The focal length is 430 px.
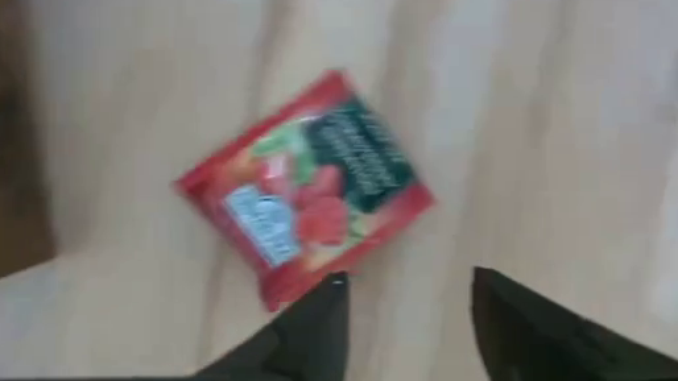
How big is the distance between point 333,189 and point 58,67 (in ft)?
0.359

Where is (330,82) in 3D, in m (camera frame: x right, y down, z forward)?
(-0.003, -0.042, 0.171)

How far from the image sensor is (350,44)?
0.172 metres

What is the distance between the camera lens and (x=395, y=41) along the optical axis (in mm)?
174

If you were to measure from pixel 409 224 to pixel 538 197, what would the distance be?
0.058 meters

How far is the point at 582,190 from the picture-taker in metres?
0.179

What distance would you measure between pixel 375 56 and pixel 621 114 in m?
0.113

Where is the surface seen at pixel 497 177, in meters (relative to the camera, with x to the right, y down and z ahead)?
(0.067, -0.006, 0.176)

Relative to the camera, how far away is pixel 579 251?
0.178 metres

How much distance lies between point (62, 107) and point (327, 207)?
0.104 metres

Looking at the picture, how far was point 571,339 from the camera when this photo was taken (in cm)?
6.4

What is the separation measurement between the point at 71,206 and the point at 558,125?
0.196 meters

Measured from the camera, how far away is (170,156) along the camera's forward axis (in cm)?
16.6

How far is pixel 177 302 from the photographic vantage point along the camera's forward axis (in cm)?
16.5

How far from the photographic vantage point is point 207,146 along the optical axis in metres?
0.167

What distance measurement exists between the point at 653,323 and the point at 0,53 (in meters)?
0.285

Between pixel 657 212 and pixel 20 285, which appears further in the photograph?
pixel 657 212

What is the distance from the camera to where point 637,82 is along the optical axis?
0.182m

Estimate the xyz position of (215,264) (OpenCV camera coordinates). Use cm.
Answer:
(-4.7, 2.9, 16.7)
